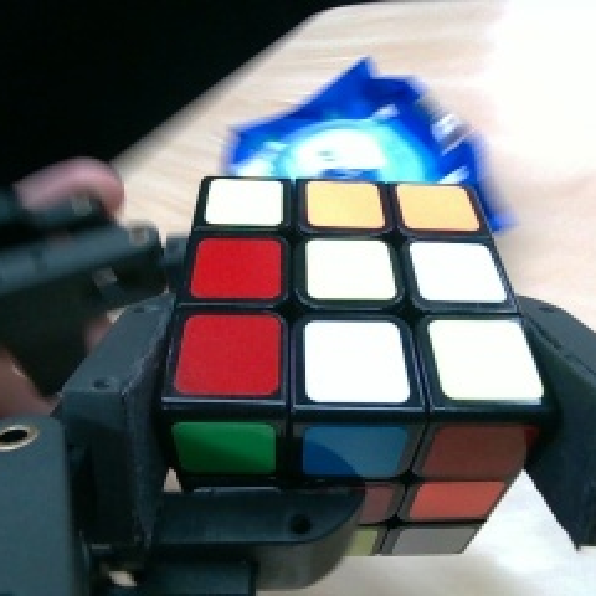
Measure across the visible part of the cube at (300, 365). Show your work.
Physical size ≈ 5.0 cm
Endpoints: (166, 360), (539, 375)
Size in pixels = sqrt((539 - 166)^2 + (375 - 360)^2) = 373 px
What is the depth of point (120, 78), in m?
0.916
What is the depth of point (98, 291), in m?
0.131
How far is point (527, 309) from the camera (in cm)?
8.4
